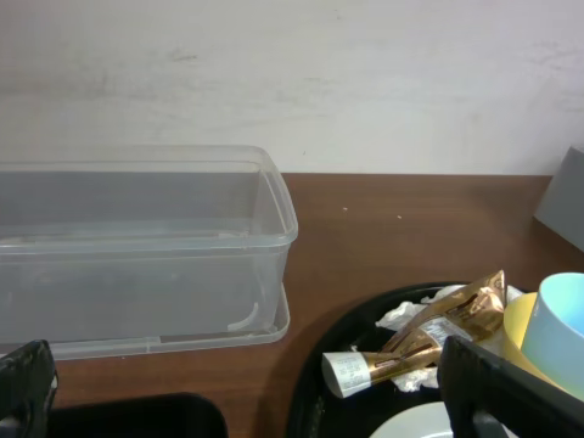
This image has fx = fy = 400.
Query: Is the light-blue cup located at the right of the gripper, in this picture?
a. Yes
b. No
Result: a
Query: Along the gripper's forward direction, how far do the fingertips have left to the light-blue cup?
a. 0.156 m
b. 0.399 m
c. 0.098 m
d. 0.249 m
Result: c
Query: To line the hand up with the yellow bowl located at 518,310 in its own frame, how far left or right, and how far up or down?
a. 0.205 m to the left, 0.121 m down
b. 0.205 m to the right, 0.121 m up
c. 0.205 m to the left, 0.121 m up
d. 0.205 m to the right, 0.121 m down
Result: d
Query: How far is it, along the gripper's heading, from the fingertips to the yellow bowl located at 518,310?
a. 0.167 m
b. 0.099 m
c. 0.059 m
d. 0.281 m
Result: a
